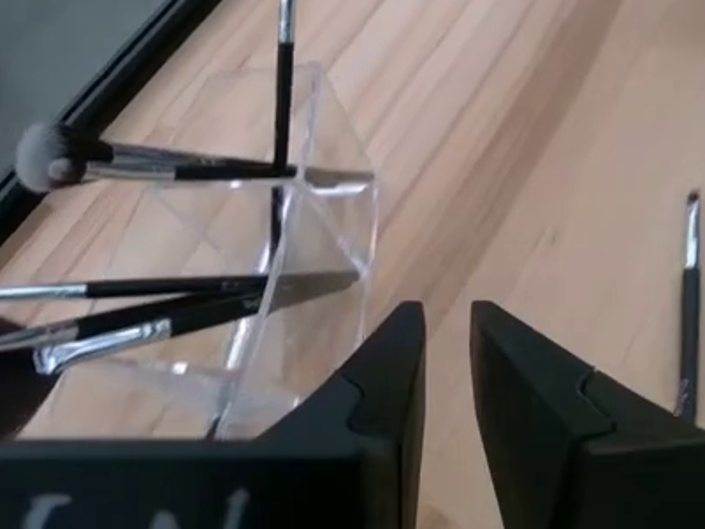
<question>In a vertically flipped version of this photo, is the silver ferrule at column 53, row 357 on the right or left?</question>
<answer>Left</answer>
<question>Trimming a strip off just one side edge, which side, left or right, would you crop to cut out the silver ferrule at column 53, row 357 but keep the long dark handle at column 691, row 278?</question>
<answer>Left</answer>
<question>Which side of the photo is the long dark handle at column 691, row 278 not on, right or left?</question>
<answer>Left</answer>
